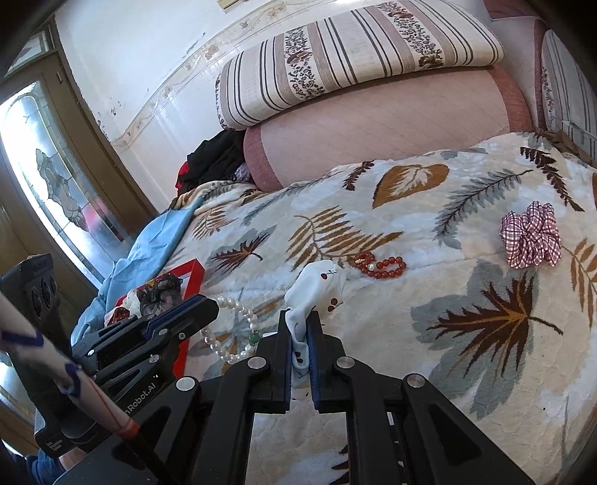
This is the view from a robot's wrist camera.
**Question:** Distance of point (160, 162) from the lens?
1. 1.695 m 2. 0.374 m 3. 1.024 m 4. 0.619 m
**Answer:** 3

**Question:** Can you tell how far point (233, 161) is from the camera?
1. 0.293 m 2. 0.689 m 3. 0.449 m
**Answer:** 2

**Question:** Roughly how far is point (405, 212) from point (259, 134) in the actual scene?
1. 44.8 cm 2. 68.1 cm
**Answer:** 1

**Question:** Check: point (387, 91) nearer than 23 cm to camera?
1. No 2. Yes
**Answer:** 1

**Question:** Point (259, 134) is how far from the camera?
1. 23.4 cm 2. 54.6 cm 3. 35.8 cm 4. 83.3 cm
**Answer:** 2

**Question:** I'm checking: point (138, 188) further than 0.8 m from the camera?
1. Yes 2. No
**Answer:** 1

